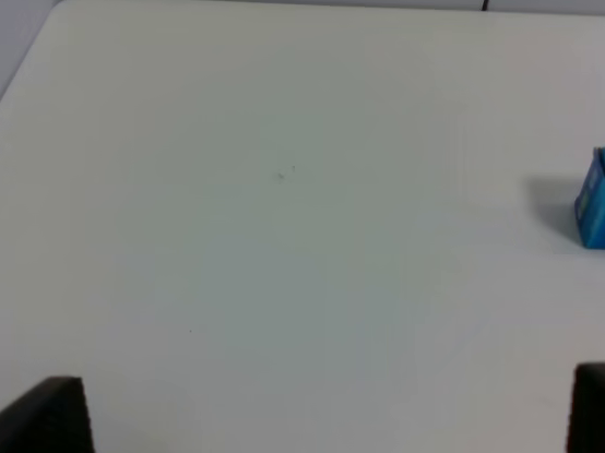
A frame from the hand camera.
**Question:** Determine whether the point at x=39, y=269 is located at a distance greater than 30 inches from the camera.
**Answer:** no

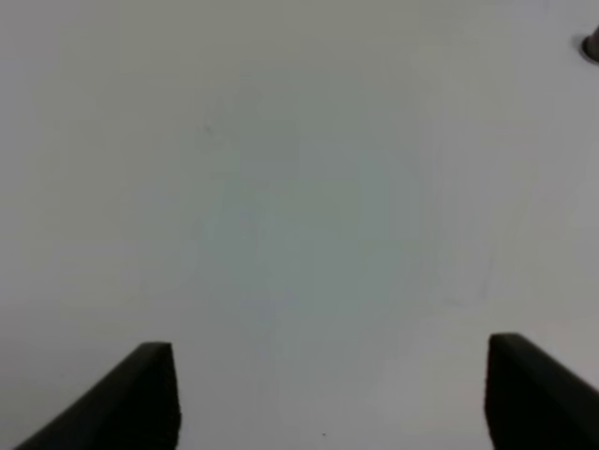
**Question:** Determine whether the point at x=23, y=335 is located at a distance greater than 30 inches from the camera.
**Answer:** no

